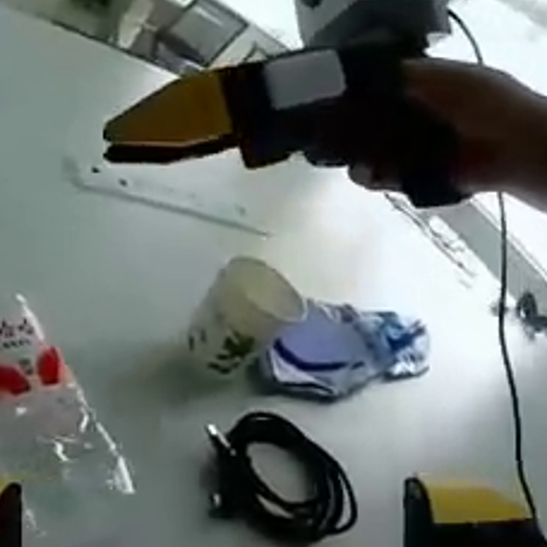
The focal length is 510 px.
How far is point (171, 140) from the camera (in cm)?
20.0
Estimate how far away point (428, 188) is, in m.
0.255
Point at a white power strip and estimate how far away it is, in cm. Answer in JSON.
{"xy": [133, 183], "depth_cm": 55.5}
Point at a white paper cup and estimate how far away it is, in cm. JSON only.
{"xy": [250, 303], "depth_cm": 33.6}
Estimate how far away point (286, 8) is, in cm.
358.1
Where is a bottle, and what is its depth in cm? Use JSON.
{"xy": [25, 411], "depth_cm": 20.6}
